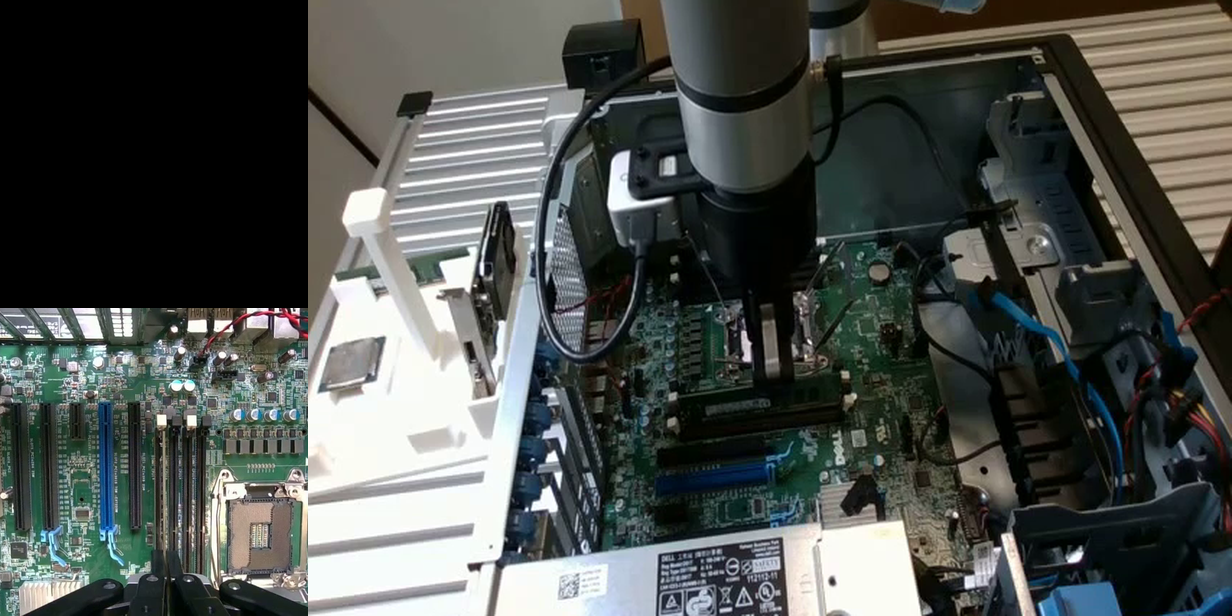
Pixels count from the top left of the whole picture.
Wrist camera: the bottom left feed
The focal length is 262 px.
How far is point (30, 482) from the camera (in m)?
0.19
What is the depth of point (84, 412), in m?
0.19
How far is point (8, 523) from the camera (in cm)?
19.4
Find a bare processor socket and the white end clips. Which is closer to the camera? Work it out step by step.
Bare processor socket: pixel (260, 535), depth ≈ 20.2 cm
White end clips: pixel (162, 419), depth ≈ 18.0 cm
Compare the depths: 18.0 < 20.2
Answer: white end clips
